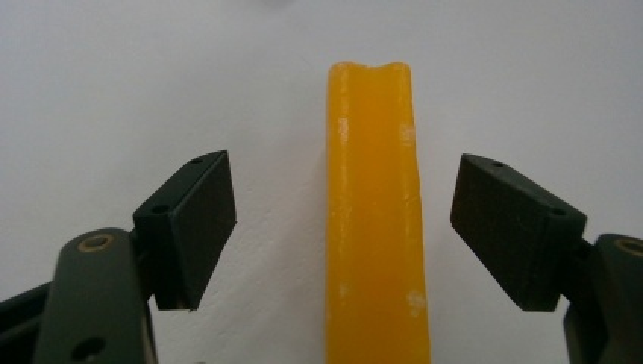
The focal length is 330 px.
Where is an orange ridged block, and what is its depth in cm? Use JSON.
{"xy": [376, 296], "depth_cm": 9.6}
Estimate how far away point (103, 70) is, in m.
0.19
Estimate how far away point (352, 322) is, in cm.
9.4
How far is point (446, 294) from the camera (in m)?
0.16
